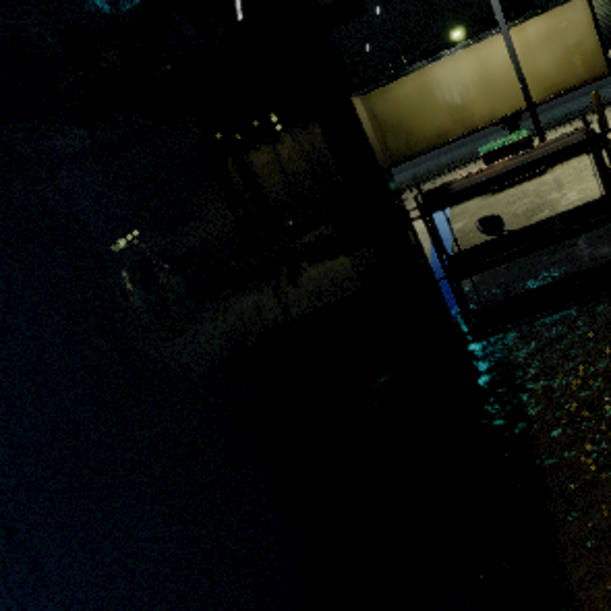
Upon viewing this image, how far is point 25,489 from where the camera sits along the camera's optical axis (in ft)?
7.14

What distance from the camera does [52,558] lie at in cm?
217

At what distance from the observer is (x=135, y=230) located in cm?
334

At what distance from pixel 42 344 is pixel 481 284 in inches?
384

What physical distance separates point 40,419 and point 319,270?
3.87 meters

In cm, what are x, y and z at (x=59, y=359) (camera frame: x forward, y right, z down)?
(252, -87, 19)

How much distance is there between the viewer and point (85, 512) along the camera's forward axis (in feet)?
7.76

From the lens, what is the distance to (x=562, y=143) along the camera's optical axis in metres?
8.42

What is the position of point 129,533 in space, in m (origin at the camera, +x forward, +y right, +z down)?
(2.52, -0.62, 0.83)

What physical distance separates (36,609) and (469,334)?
27.0 feet

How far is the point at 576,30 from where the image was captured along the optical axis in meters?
20.3

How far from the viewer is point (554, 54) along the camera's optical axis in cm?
2065

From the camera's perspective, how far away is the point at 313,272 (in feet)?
19.0

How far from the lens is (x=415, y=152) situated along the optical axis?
74.2ft

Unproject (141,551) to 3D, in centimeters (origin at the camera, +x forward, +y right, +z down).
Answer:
(254, -58, 91)
